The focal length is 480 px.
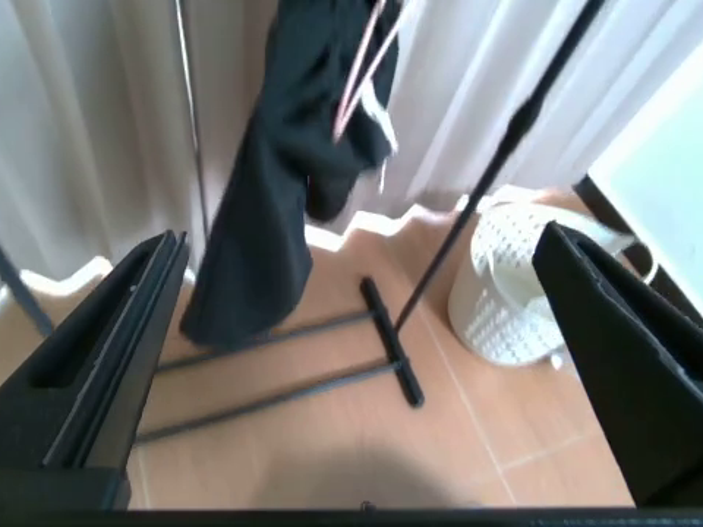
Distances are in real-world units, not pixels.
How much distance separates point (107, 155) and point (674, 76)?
160.9 cm

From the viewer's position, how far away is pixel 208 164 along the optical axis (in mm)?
1126

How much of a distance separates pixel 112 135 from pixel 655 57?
1335 millimetres

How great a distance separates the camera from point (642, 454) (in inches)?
6.05

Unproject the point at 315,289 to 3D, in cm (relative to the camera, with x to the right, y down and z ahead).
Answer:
(-11.5, 7.9, 147.5)

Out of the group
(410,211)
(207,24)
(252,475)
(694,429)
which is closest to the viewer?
(694,429)

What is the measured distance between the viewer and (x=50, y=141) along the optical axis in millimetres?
898

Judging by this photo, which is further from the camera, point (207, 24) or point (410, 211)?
point (410, 211)

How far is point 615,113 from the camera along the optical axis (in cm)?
141.1

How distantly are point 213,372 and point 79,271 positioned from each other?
0.460 metres

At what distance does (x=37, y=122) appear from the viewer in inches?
33.64

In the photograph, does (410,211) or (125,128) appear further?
(410,211)

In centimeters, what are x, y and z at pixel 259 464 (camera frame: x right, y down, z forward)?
(-22.7, 49.5, 115.7)

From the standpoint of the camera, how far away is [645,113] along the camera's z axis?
1.577 m

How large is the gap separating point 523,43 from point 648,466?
1.136m

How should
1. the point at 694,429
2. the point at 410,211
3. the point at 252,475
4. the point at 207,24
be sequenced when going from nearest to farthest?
1. the point at 694,429
2. the point at 207,24
3. the point at 252,475
4. the point at 410,211

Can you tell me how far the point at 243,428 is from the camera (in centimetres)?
119.9

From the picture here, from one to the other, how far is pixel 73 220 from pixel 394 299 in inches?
36.39

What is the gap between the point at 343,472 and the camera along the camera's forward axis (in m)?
1.187

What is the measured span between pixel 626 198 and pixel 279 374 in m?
1.436

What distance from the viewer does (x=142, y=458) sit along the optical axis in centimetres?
111.1

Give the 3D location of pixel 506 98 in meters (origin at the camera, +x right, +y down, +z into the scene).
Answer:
(0.391, -0.421, 1.236)

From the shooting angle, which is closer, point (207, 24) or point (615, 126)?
point (207, 24)
